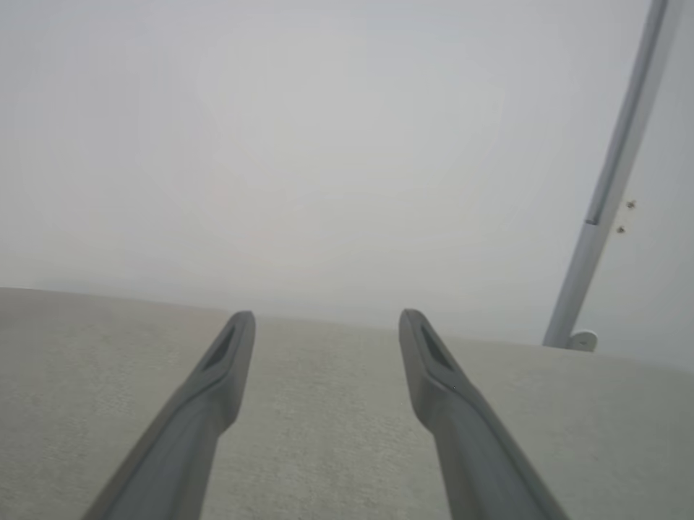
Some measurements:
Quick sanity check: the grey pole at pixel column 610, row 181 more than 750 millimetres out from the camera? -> No.
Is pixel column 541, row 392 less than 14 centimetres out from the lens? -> No.
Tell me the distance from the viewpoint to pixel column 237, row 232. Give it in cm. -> 55.6 centimetres.
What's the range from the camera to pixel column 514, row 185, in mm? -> 493 millimetres.
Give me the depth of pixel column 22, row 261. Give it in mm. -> 626 millimetres.
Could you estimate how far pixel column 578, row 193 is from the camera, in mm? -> 489 millimetres.
